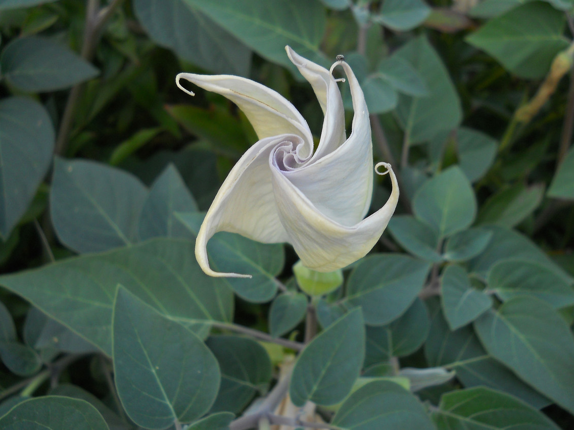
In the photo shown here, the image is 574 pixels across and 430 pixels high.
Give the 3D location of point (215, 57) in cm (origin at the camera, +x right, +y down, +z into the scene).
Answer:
(-7, -16, 50)

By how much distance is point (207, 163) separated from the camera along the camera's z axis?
1.90 ft

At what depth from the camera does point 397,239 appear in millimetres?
414

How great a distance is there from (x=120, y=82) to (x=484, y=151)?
1.35 ft

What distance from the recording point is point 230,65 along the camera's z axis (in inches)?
19.6

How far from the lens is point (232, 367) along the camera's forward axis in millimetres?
349

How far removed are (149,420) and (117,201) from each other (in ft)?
0.72

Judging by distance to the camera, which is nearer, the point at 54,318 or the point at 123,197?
the point at 54,318

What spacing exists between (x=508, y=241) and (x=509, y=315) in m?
0.08

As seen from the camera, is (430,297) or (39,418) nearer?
(39,418)

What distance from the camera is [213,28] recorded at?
0.52 m

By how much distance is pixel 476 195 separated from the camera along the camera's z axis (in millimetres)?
612

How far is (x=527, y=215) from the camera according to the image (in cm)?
51

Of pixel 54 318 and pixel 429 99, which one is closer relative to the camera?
pixel 54 318

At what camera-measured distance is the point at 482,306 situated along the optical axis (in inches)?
14.9

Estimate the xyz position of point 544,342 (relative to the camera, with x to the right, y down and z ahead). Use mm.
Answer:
(194, 96, 370)

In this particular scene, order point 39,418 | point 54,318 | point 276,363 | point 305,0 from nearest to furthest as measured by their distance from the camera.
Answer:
point 39,418 → point 54,318 → point 276,363 → point 305,0

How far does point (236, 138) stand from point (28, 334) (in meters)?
0.28

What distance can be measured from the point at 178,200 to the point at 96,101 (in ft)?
0.75

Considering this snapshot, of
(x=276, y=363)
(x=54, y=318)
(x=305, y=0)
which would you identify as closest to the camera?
(x=54, y=318)

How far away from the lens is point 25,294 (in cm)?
33

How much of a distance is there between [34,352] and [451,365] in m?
0.33

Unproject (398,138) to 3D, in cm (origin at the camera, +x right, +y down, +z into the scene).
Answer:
(13, -9, 59)
